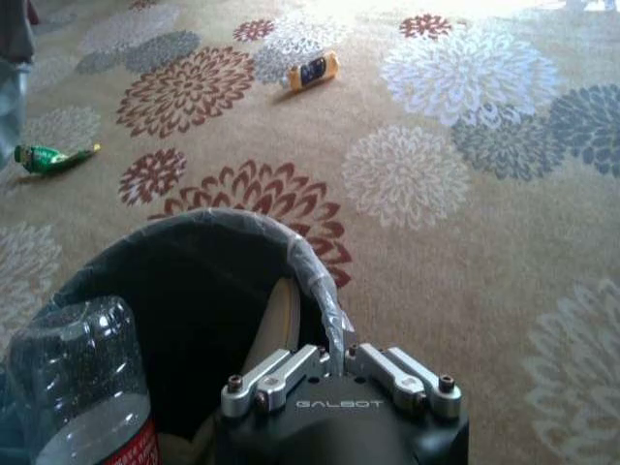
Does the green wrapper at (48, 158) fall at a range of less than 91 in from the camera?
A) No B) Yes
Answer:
B) Yes
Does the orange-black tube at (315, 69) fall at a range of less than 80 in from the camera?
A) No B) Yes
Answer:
B) Yes
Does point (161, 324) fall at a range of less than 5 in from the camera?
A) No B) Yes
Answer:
A) No
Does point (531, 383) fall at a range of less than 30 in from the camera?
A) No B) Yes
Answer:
B) Yes
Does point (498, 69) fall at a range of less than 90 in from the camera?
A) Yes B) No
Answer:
A) Yes
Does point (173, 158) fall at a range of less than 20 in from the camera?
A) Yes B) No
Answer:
B) No
